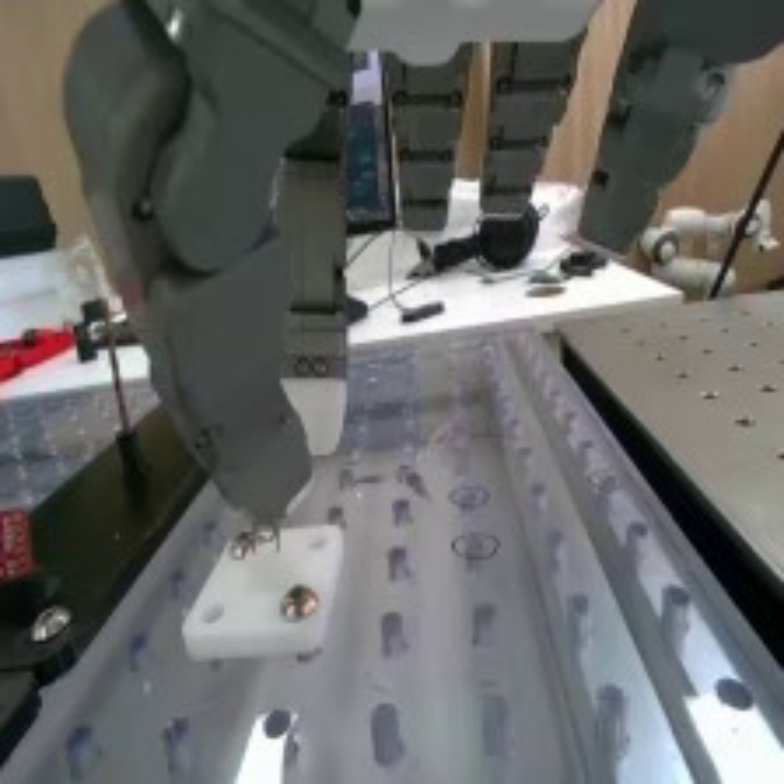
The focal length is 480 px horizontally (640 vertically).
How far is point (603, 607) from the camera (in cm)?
12.5
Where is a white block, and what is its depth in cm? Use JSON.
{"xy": [253, 596], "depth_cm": 13.6}
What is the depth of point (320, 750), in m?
0.103
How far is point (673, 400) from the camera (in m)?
0.219
